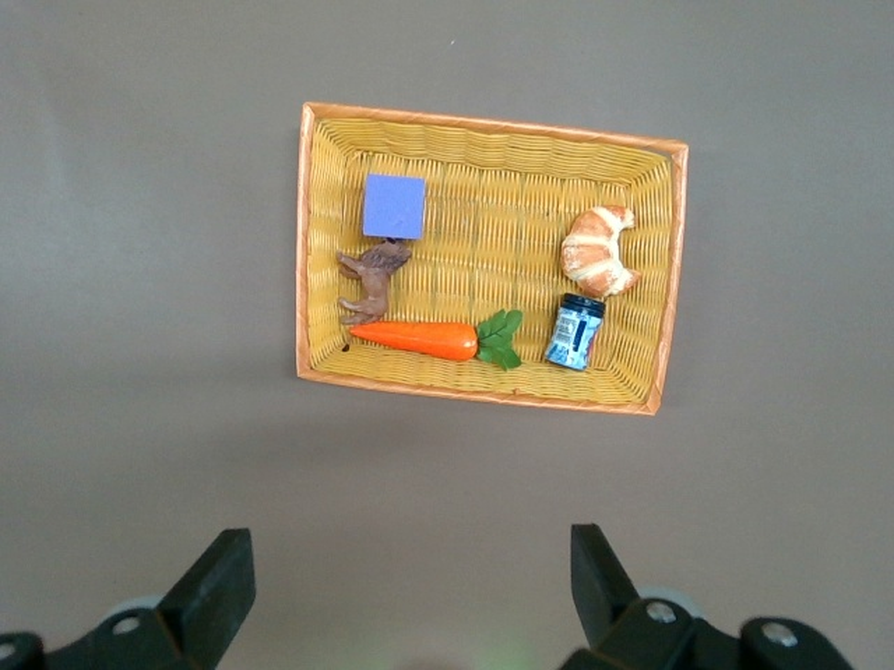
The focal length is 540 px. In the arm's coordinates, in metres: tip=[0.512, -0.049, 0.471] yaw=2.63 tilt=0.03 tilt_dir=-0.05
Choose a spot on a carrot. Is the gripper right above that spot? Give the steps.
Carrot: at (451, 341)
Where the gripper would land: (447, 340)
Gap right in the picture ~ 0.005 m
Gap up in the picture ~ -0.001 m
Picture right, in the arm's axes = (cos(yaw), sin(yaw)) = (cos(2.63), sin(2.63)) = (-0.872, 0.490)
Picture up, in the arm's axes = (-sin(yaw), cos(yaw)) = (-0.490, -0.872)
Move = gap right * picture right + gap up * picture up = 0.005 * (-0.872, 0.490) + (-0.001) * (-0.490, -0.872) = (-0.004, 0.003) m
New position = tip + move = (0.512, -0.049) + (-0.004, 0.003) = (0.508, -0.046) m
Distance to move = sqrt((-0.004)**2 + 0.003**2) = 0.005 m
Lined up (within 0.02 m)? 0.005 < 0.02, so yes
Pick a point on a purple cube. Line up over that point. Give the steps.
Purple cube: at (396, 198)
Where the gripper would land: (447, 340)
Gap right in the picture ~ -0.049 m
Gap up in the picture ~ 0.149 m
Picture right, in the arm's axes = (cos(yaw), sin(yaw)) = (cos(2.63), sin(2.63)) = (-0.872, 0.490)
Picture up, in the arm's axes = (-sin(yaw), cos(yaw)) = (-0.490, -0.872)
Move = gap right * picture right + gap up * picture up = -0.049 * (-0.872, 0.490) + 0.149 * (-0.490, -0.872) = (-0.030, -0.154) m
New position = tip + move = (0.512, -0.049) + (-0.030, -0.154) = (0.482, -0.203) m
Distance to move = sqrt((-0.030)**2 + (-0.154)**2) = 0.157 m
Already lined up (within 0.02 m)? 0.157 >= 0.02, so no
